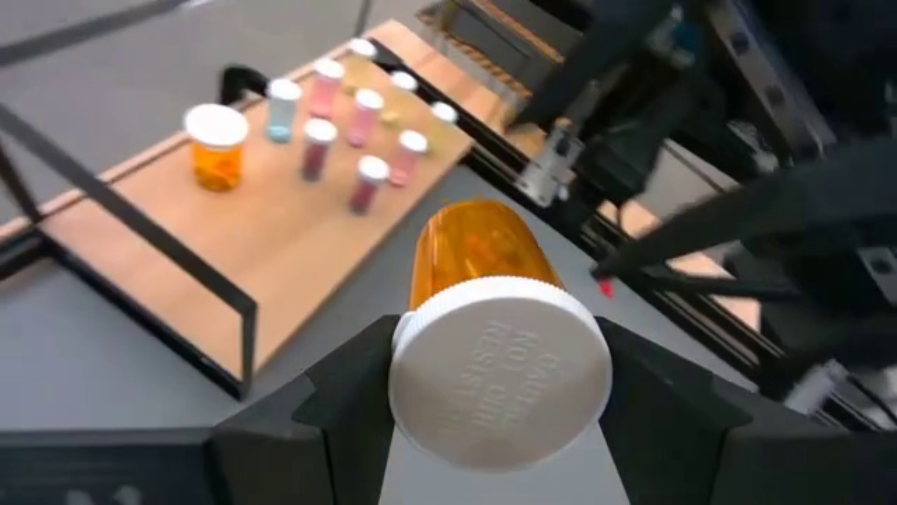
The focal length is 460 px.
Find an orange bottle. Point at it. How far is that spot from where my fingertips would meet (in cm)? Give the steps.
Where the fingertips would meet: at (494, 336), depth ≈ 11.0 cm
Orange bottle: at (216, 147), depth ≈ 36.1 cm
Forward = object depth − fingertip depth = 36.1 − 11.0 = 25.1 cm
Right of the fingertips ≈ -19.9 cm
Down from the fingertips ≈ -10.6 cm
Straight-line distance = √(forward² + right² + down²) = √(25.1² + (-19.9)² + (-10.6)²) = 33.7 cm
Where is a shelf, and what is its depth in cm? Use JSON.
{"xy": [281, 246], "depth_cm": 40.7}
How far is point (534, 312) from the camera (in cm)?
8.2
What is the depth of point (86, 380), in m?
0.335
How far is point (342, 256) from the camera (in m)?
0.427
